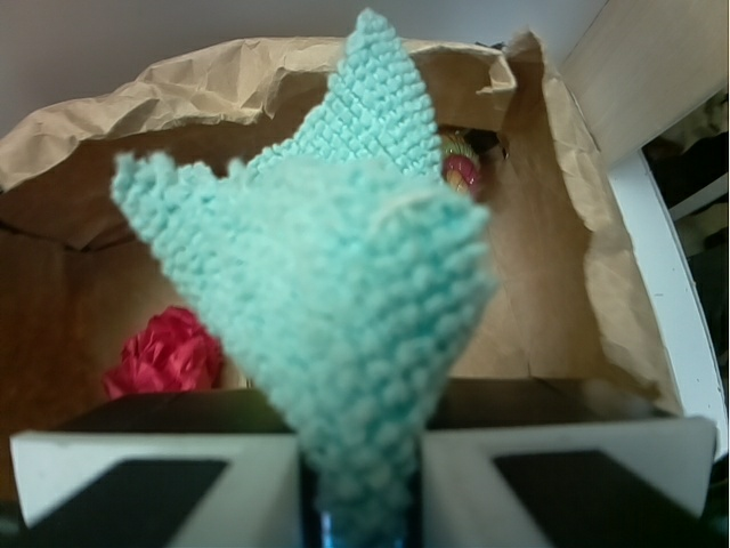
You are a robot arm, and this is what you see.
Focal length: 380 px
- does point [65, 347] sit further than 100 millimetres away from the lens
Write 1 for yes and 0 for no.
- 1
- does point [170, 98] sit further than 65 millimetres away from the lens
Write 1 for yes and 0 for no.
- 1
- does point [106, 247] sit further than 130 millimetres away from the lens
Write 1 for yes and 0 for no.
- 1
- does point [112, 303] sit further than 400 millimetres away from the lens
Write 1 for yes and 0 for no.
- 0
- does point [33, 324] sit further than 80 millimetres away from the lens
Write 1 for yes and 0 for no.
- 1
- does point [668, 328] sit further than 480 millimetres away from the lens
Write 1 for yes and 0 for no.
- 0
